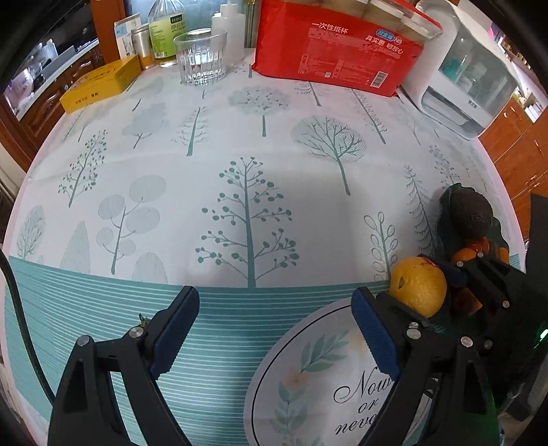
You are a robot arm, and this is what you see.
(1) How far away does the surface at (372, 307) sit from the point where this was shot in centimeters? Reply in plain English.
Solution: Seen from the camera, the surface at (372, 307) lies at a depth of 8.8 cm.
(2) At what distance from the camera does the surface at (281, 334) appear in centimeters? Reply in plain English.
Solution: The camera sees the surface at (281, 334) at a depth of 14.8 cm.
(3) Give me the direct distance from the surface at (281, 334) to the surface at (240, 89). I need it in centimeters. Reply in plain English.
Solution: The segment joining the surface at (281, 334) and the surface at (240, 89) has a length of 31.5 cm.
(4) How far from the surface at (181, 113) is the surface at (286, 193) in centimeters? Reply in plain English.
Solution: The distance from the surface at (286, 193) to the surface at (181, 113) is 18.3 cm.
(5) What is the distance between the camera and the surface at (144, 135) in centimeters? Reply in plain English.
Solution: Looking through the camera, the surface at (144, 135) is about 20.8 cm away.
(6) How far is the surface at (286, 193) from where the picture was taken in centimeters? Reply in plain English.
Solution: The estimated depth of the surface at (286, 193) from the camera is 19.4 cm.
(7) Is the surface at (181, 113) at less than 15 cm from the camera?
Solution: No.
